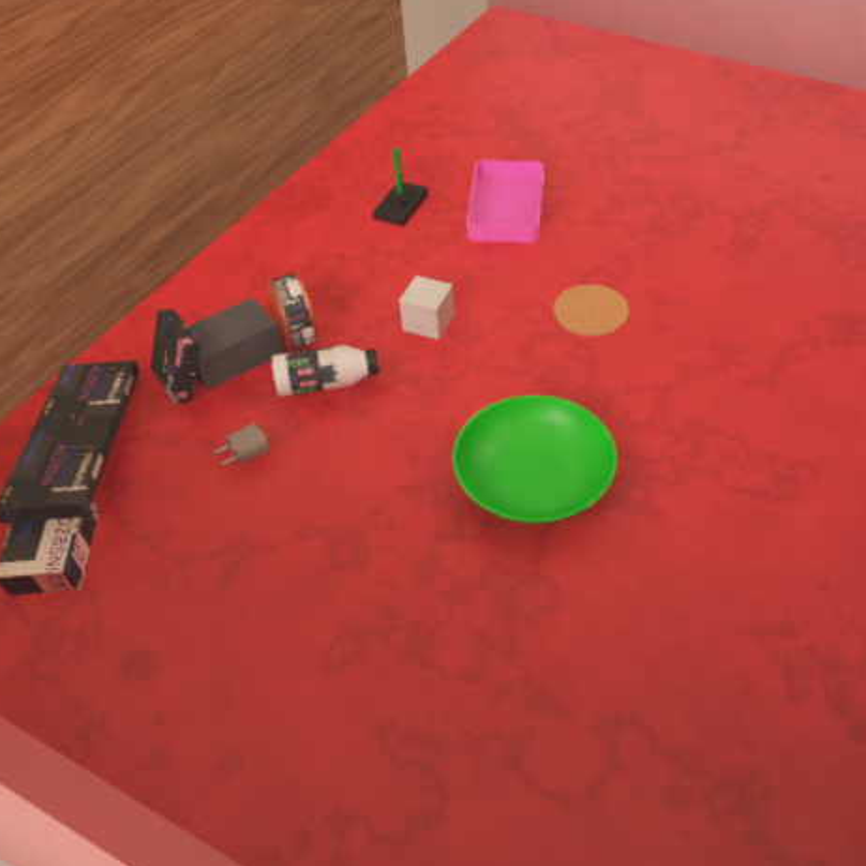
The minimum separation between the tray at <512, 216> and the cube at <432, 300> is 14.5cm.
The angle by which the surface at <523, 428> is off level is 36 deg.
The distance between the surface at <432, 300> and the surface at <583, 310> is 19.0cm.
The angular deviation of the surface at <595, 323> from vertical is 89 deg.
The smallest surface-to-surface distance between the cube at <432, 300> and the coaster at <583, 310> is 12.3cm.
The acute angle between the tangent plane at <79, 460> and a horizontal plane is 9 deg.
